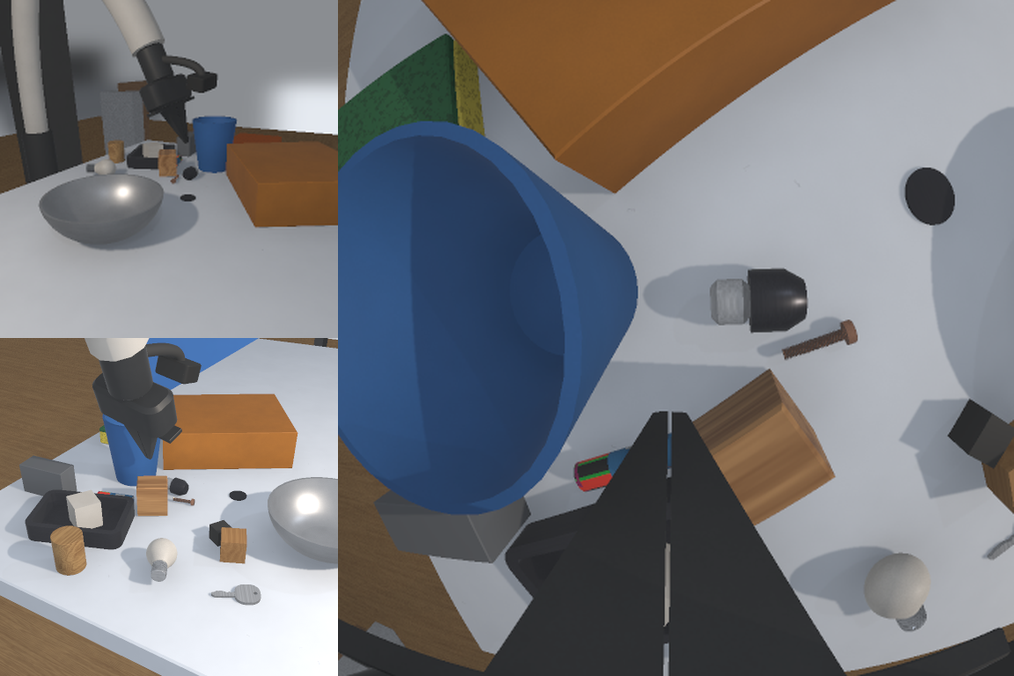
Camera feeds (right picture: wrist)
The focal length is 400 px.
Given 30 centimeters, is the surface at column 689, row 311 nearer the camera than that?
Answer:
yep
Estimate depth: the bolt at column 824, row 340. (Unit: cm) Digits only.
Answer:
14.8
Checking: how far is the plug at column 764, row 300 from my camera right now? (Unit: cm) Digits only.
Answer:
13.2
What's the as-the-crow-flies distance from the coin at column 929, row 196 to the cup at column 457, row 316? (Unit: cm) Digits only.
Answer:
19.1
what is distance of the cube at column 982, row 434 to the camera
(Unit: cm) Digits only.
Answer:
13.2
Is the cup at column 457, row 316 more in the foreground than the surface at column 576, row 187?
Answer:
yep
